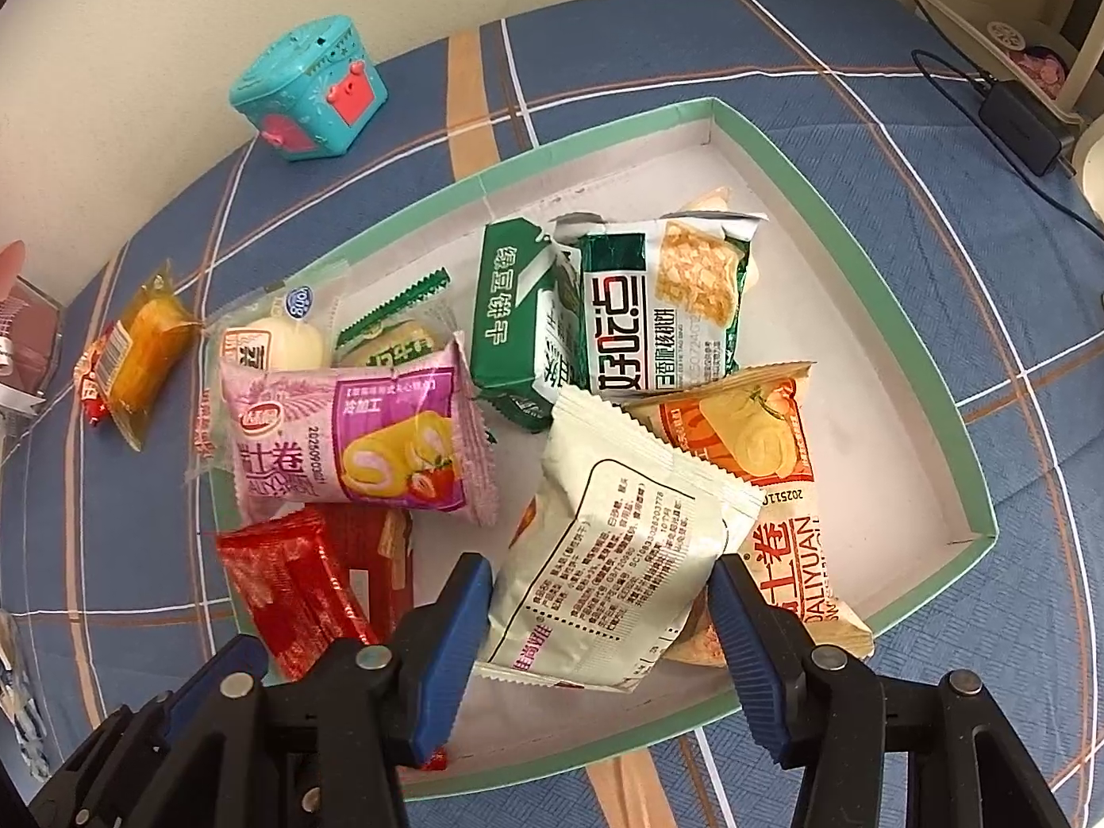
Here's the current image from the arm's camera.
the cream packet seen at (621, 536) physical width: 1.9 inches
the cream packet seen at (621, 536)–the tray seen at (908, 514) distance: 5.0 inches
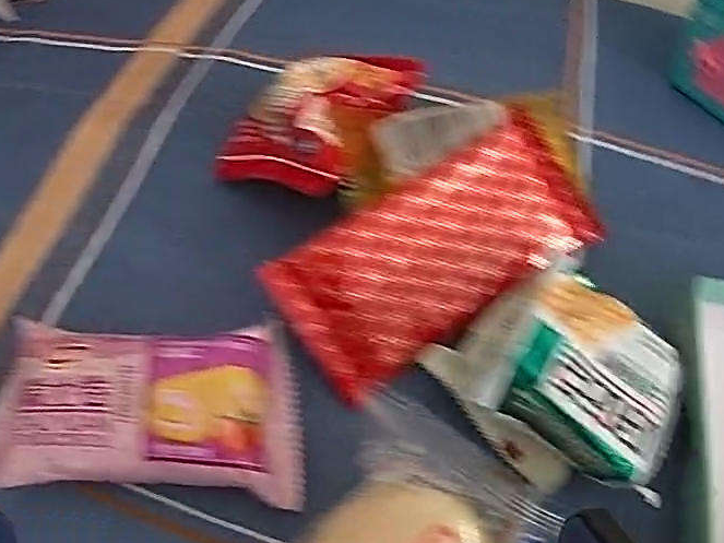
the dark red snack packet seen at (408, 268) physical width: 2.1 inches
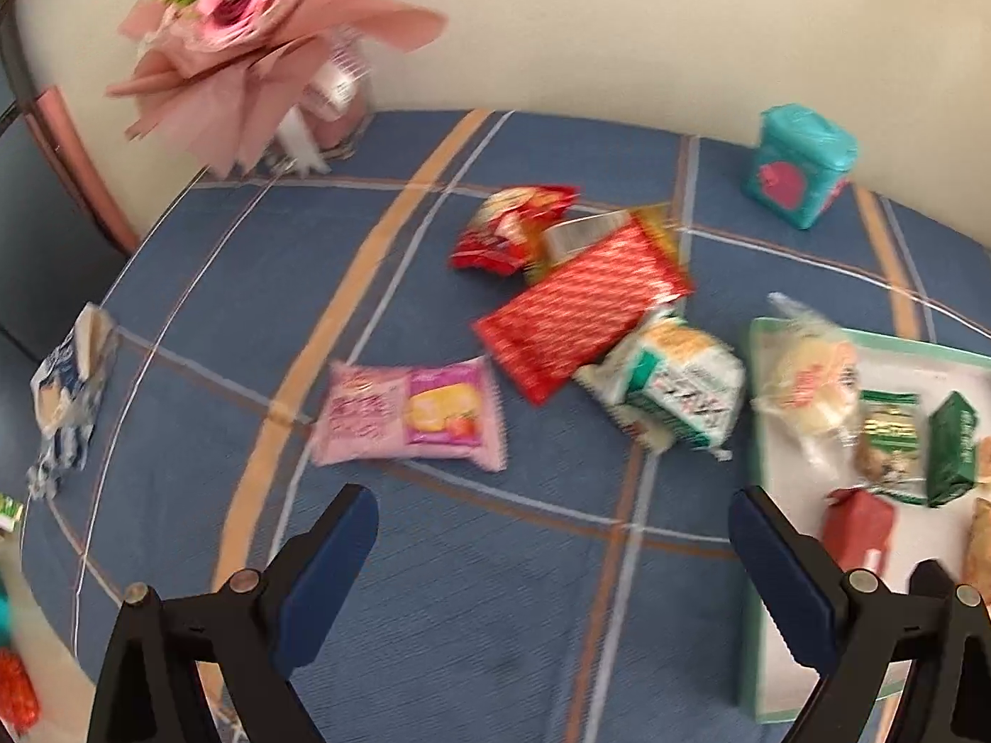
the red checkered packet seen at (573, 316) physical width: 2.1 inches
